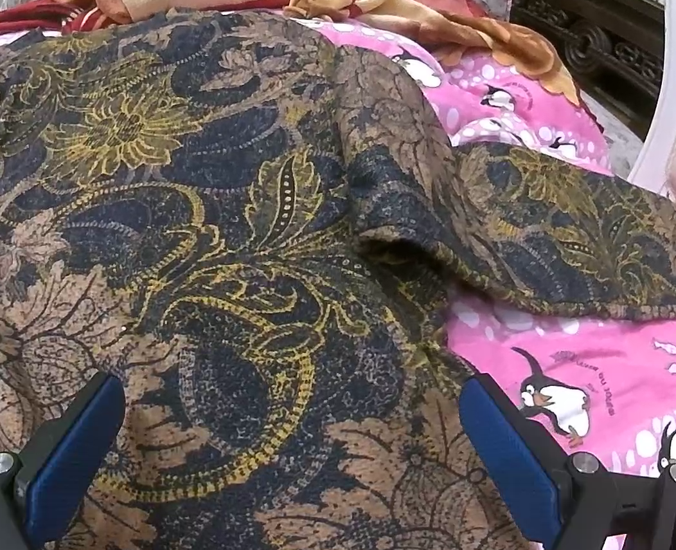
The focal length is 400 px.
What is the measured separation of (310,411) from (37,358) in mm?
100

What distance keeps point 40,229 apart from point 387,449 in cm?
17.8

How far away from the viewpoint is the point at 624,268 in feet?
0.74

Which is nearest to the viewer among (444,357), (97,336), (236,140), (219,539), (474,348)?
(219,539)

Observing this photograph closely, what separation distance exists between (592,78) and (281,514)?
1.17m

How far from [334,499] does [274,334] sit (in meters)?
0.06

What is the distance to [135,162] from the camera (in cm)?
18.1

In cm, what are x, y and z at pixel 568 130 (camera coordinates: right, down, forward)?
(28.4, -16.8, 39.9)

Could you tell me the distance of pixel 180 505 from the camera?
9.4 centimetres

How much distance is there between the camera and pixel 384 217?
145 mm

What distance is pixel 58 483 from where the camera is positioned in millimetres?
58

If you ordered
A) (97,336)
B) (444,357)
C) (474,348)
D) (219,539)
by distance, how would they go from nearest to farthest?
(219,539) < (97,336) < (444,357) < (474,348)

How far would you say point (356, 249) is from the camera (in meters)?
0.16

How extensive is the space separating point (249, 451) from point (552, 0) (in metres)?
1.30

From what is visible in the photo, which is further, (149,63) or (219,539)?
(149,63)

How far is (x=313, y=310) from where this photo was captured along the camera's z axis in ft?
0.48

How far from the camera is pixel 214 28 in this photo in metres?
0.23

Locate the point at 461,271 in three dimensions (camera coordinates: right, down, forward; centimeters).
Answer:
(5.1, -0.1, 15.8)

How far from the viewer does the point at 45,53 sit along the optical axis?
209 mm

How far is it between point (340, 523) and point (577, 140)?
482 mm

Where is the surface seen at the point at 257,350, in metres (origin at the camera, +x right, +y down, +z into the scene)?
(-0.027, 0.026, 0.132)

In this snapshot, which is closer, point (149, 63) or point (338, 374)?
point (338, 374)

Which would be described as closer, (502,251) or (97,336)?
(97,336)
